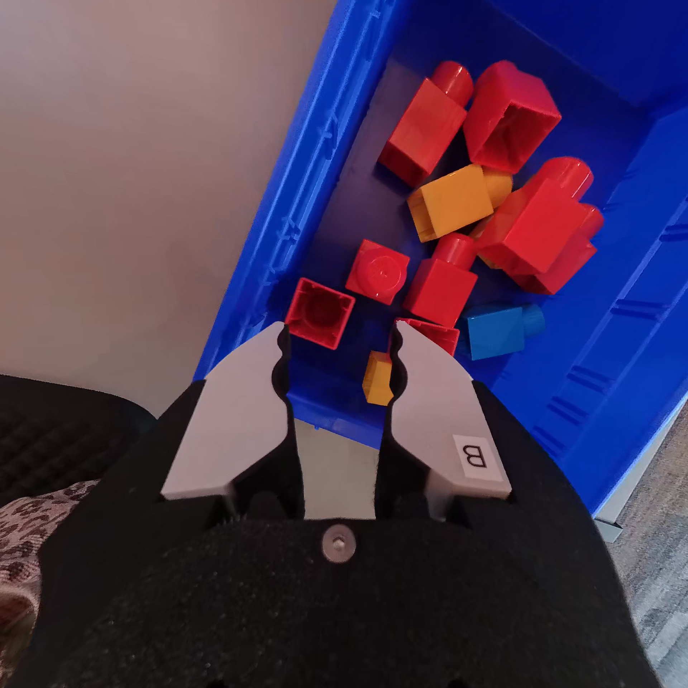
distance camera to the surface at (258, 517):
2.2 in
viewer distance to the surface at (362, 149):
7.6 in
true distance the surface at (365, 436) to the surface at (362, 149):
7.5 in
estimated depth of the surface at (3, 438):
8.3 in
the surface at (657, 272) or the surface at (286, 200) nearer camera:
the surface at (286, 200)
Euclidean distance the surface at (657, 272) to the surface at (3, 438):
17.3 in
